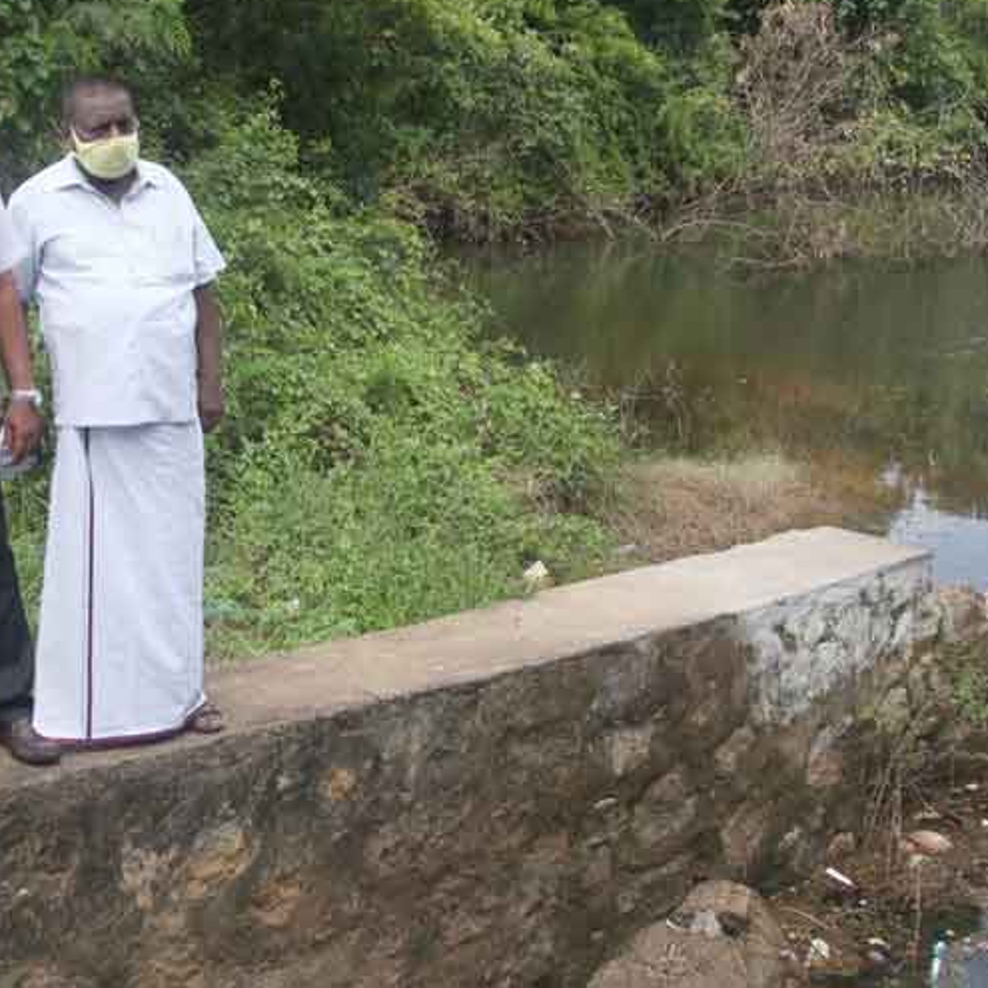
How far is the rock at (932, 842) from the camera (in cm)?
600.0
